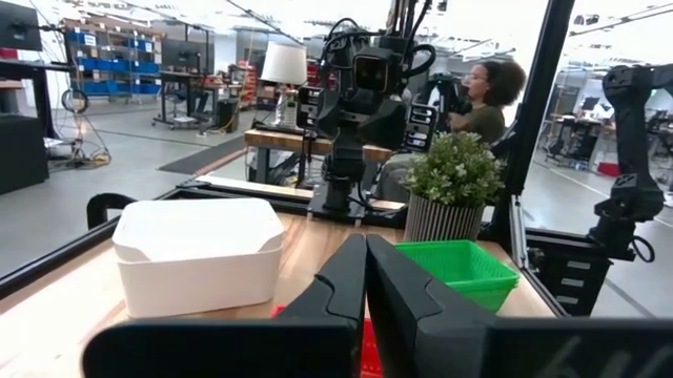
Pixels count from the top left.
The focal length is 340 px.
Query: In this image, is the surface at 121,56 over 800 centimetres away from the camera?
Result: no
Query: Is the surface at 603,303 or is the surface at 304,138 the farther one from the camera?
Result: the surface at 603,303
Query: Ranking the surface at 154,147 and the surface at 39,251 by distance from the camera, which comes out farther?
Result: the surface at 154,147
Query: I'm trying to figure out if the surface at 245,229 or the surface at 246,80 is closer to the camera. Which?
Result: the surface at 245,229
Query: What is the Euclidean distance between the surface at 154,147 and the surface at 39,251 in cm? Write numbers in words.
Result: two hundred fifty-eight centimetres
